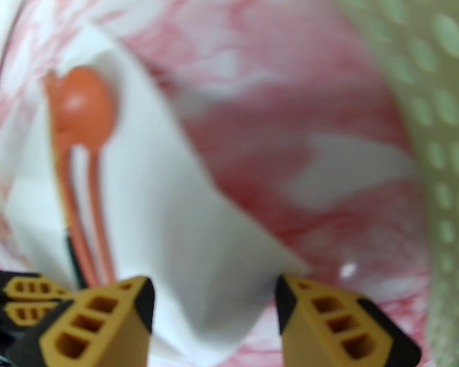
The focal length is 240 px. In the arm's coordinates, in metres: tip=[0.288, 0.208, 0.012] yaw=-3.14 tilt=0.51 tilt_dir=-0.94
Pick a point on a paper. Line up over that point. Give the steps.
Paper: pixel (212, 264)
Spot straight below the gripper: (227, 280)
Offset right in the image ≈ -0.007 m
Offset up in the image ≈ 0.008 m
Image right, in the arm's axes = (cos(yaw), sin(yaw)) = (cos(-3.14), sin(-3.14)) = (-1.000, -0.002)
Image up, in the arm's axes = (-sin(yaw), cos(yaw)) = (0.002, -1.000)
Move = offset right * image right + offset up * image up = -0.007 * (-1.000, -0.002) + 0.008 * (0.002, -1.000) = (0.007, -0.008) m
Goal = tip + move = (0.288, 0.208) + (0.007, -0.008) = (0.295, 0.200) m
Length of the move = sqrt(0.007^2 + (-0.008)^2) = 0.011 m
Lined up already (within 0.02 m)? 0.011 < 0.02, so yes
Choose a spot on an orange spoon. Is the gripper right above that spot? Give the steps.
Orange spoon: pixel (88, 116)
Spot straight below the gripper: (227, 280)
Offset right in the image ≈ -0.066 m
Offset up in the image ≈ 0.076 m
Image right, in the arm's axes = (cos(yaw), sin(yaw)) = (cos(-3.14), sin(-3.14)) = (-1.000, -0.002)
Image up, in the arm's axes = (-sin(yaw), cos(yaw)) = (0.002, -1.000)
Move = offset right * image right + offset up * image up = -0.066 * (-1.000, -0.002) + 0.076 * (0.002, -1.000) = (0.066, -0.076) m
Goal = tip + move = (0.288, 0.208) + (0.066, -0.076) = (0.354, 0.132) m
Length of the move = sqrt(0.066^2 + (-0.076)^2) = 0.101 m
Lined up (within 0.02 m)? 0.101 >= 0.02, so no
